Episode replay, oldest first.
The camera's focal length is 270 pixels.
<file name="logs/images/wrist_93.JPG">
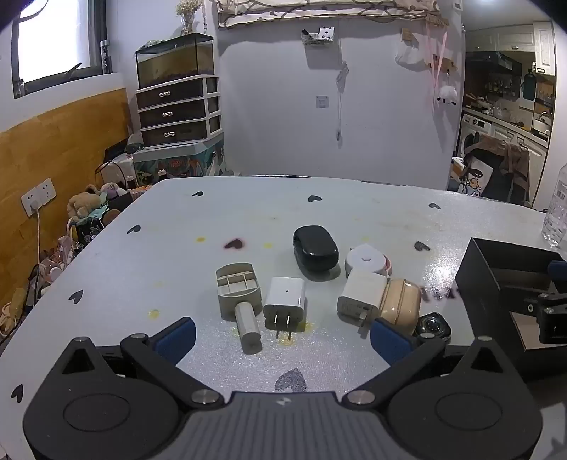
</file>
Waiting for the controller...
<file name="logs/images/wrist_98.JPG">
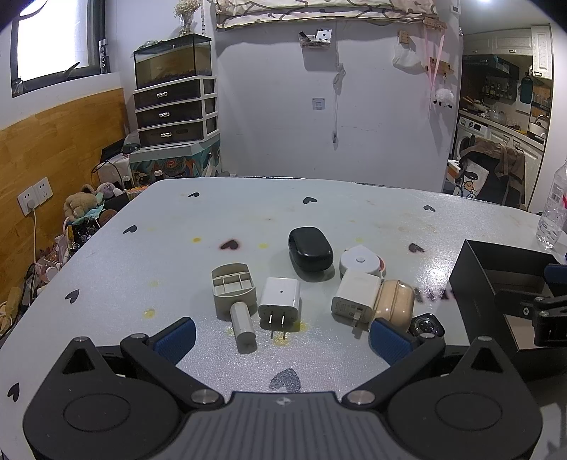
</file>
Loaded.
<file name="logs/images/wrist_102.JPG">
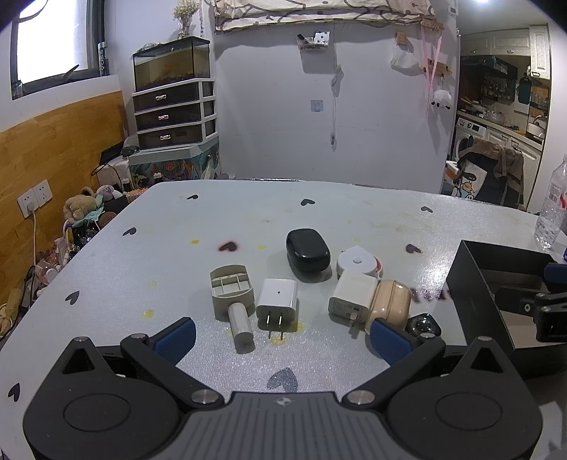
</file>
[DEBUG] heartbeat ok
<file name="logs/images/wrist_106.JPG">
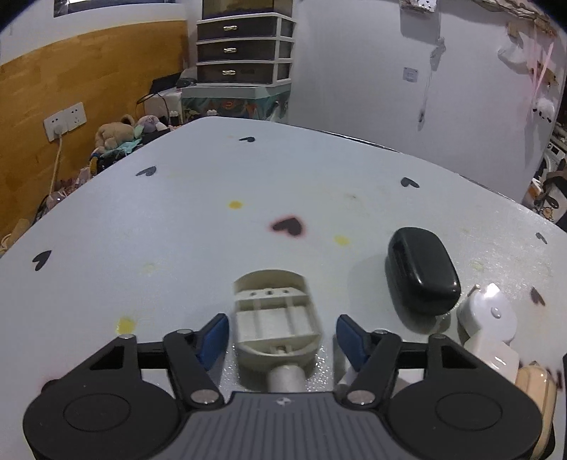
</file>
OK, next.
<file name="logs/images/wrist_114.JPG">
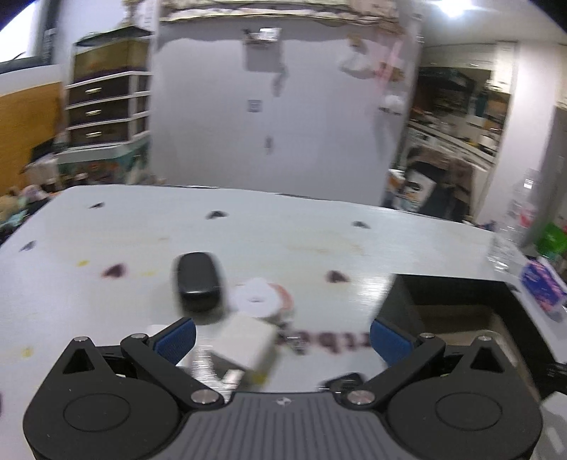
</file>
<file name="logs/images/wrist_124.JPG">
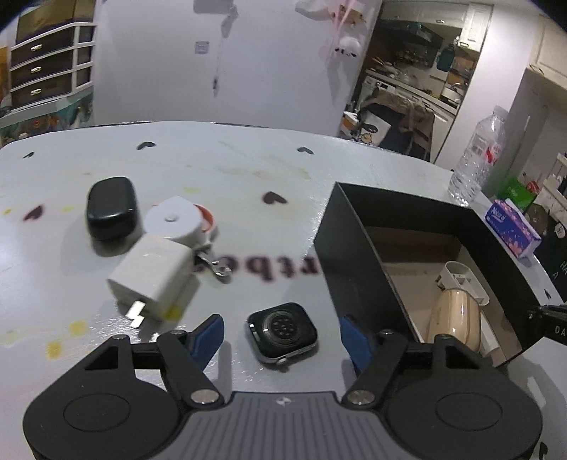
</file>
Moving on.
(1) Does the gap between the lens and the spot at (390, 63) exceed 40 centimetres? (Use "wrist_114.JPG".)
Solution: yes
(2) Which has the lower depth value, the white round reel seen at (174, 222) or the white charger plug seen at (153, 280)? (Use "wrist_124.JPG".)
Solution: the white charger plug
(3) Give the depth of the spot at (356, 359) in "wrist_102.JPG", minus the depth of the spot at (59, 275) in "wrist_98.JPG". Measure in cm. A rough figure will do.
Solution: -10 centimetres
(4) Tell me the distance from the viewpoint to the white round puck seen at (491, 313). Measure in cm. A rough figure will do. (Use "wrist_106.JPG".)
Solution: 15 centimetres
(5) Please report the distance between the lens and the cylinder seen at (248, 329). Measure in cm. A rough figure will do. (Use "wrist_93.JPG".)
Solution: 25 centimetres
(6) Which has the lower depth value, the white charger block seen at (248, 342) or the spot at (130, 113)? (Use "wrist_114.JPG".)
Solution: the white charger block seen at (248, 342)
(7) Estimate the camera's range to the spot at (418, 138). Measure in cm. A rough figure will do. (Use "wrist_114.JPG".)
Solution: 245 centimetres
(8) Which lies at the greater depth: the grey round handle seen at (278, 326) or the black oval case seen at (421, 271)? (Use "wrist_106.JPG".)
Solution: the black oval case
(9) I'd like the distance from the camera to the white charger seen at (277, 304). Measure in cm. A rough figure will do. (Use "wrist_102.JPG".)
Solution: 27 centimetres
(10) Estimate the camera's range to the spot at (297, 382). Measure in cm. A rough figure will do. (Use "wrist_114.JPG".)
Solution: 21 centimetres
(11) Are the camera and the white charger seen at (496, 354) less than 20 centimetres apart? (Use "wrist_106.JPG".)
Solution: yes
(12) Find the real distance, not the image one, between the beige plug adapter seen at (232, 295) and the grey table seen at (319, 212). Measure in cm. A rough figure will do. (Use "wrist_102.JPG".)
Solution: 26 centimetres
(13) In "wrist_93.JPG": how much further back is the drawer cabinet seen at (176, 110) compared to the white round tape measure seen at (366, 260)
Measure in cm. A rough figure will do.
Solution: 57 centimetres
